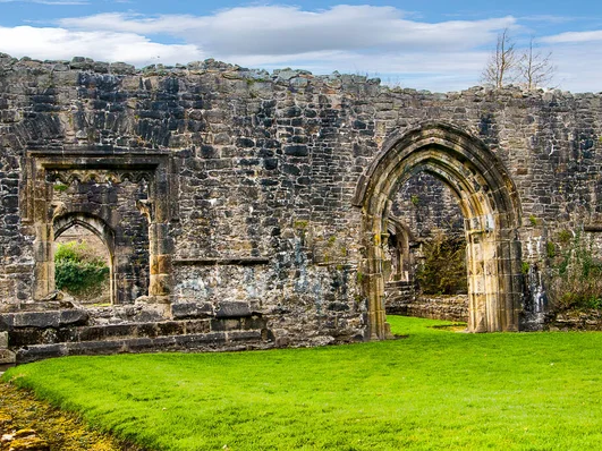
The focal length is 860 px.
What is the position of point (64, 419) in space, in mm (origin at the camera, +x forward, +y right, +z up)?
(8045, -2229, -1829)

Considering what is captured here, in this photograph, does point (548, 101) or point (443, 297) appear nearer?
point (548, 101)

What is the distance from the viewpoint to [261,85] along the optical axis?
43.5 feet

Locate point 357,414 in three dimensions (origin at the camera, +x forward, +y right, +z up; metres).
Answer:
(7.14, 0.47, -1.58)

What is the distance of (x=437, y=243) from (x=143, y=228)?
783 centimetres

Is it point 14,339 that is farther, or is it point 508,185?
point 508,185

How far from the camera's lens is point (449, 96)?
47.0 feet

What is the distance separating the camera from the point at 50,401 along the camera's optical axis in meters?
8.85

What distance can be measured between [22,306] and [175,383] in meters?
3.86

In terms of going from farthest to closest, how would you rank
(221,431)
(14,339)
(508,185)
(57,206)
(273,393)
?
(57,206), (508,185), (14,339), (273,393), (221,431)

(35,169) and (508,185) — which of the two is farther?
(508,185)

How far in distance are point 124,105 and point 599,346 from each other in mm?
7595

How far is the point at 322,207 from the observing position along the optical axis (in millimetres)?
13461

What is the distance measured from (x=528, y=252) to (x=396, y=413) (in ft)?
27.1

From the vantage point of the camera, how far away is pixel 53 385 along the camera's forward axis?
9397 millimetres

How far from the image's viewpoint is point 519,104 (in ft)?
48.5

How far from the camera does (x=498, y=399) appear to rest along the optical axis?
25.4 feet

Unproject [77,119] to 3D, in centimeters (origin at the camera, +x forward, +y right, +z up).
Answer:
(1223, -319, 152)

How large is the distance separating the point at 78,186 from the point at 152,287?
6.78m

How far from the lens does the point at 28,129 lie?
1201 cm

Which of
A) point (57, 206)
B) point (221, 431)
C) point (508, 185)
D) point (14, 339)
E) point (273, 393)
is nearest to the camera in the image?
point (221, 431)

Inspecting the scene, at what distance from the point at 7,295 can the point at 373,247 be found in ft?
18.4

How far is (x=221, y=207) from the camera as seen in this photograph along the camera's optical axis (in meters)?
12.9
